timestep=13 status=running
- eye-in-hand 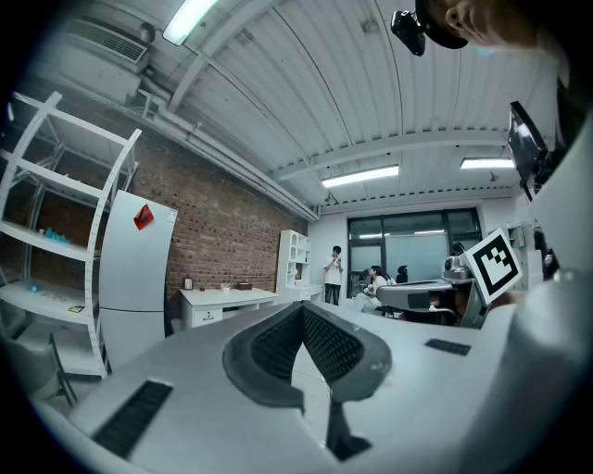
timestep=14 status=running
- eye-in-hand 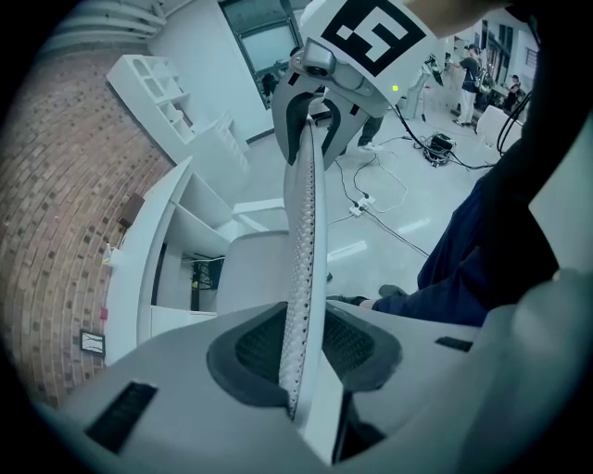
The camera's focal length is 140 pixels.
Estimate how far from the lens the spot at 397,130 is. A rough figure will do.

1.4 m

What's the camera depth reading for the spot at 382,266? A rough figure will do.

0.8 m

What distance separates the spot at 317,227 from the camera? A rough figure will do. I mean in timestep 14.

0.1 m

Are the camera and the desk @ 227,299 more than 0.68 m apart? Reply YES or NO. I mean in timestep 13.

YES

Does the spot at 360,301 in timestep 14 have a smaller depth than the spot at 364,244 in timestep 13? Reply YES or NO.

YES

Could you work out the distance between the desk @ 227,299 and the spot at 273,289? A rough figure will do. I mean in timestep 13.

1.4 m

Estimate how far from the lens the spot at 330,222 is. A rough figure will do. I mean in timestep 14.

1.0 m

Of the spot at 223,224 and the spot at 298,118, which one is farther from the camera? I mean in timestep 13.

the spot at 223,224

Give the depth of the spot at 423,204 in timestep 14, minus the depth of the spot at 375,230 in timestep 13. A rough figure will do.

-2.4 m

